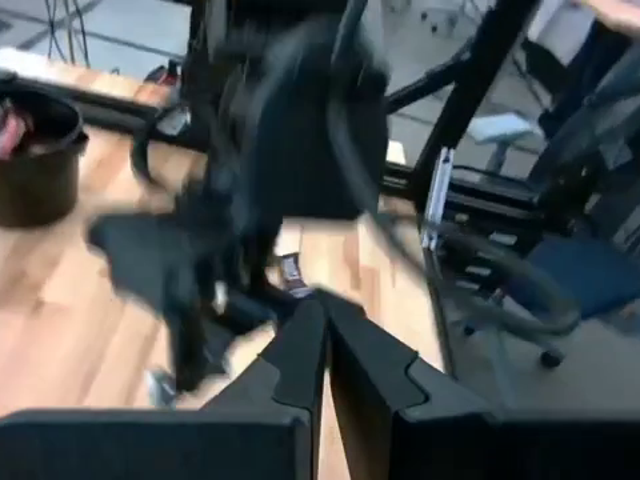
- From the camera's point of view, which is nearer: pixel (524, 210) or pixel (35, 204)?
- pixel (35, 204)
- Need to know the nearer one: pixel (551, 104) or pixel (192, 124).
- pixel (192, 124)
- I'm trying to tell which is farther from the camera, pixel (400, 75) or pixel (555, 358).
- pixel (400, 75)
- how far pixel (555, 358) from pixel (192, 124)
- 1653 millimeters
